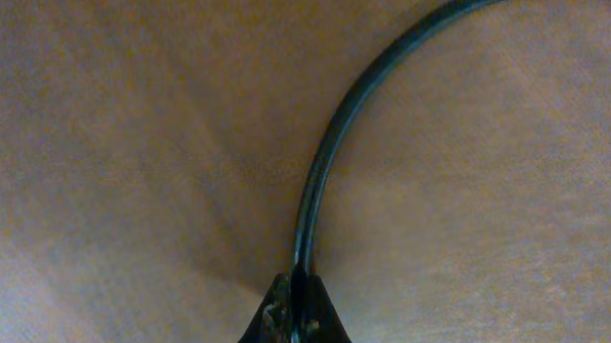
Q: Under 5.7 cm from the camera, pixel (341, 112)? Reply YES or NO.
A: NO.
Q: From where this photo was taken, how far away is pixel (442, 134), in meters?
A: 0.102 m.
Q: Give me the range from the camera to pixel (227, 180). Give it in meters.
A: 0.099 m.
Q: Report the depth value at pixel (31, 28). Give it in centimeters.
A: 9.4 cm.
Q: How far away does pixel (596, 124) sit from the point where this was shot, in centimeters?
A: 10.4 cm.
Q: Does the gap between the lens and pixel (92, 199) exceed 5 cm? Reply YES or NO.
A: YES.
